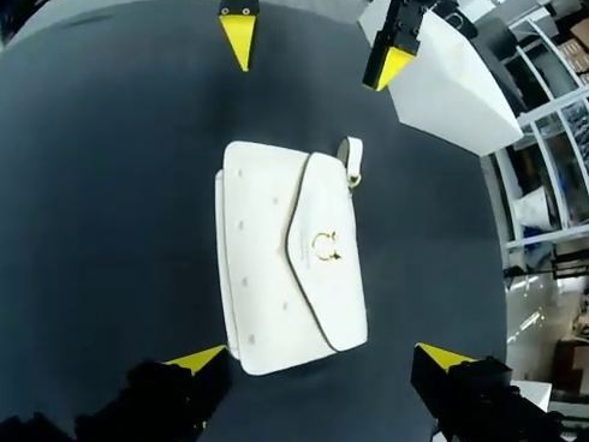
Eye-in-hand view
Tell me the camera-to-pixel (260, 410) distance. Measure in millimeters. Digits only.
211
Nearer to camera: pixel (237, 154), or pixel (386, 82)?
pixel (386, 82)
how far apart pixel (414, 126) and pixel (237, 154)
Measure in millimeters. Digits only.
359
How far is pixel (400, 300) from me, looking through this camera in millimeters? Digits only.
308
